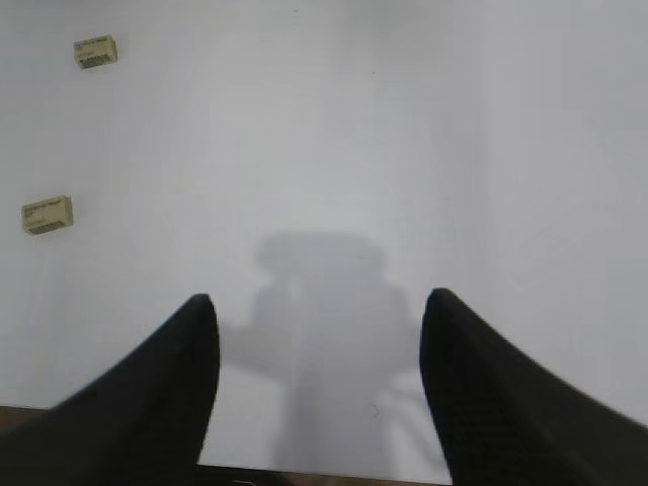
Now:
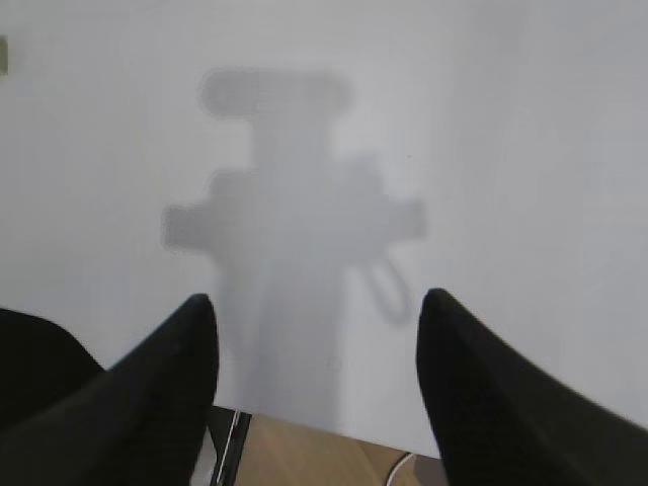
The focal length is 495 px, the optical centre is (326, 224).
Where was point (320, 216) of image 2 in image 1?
[335, 281]
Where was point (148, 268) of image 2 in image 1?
hidden
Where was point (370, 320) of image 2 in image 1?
[397, 364]
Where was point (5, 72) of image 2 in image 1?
[72, 223]
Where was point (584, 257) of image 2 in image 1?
[578, 270]
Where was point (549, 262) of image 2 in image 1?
[547, 281]
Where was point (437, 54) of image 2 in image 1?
[404, 137]
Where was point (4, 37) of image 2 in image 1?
[69, 198]
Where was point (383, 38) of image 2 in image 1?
[357, 136]
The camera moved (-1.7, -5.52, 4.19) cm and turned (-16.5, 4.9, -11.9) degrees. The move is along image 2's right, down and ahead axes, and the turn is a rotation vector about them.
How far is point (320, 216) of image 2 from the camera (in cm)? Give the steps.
Same point in image 1: (335, 281)
Lens distortion: small
Corrected for the turn = (335, 281) rotated by (16.5, -4.9, 11.9) degrees = (295, 134)
Shift in y = 134 - 216 = -82 px
Pixels from centre = 134 - 224 = -90 px
Depth = (focal length * move down - pixels from centre * move ahead) / shift = (495 * (-5.52) - (-90) * 4.19) / (-82) = (-2732.4 - (-377.1)) / (-82) = -2355.3 / (-82) = 28.7 cm
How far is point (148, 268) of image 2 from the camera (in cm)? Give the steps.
Same point in image 1: hidden, so can't triangulate
Depth: about 28.0 cm
